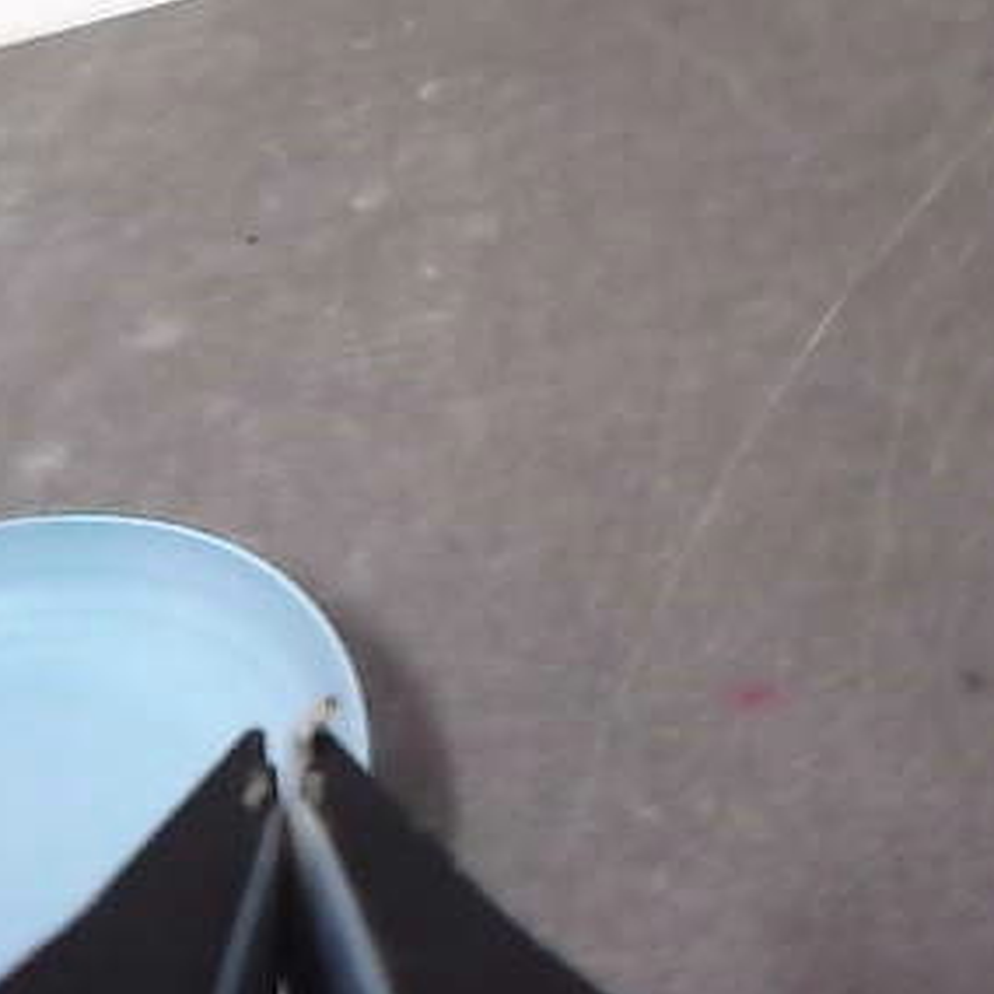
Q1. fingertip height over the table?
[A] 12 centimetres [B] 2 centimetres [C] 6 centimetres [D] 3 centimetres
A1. A

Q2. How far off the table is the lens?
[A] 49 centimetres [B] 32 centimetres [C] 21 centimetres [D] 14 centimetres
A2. C

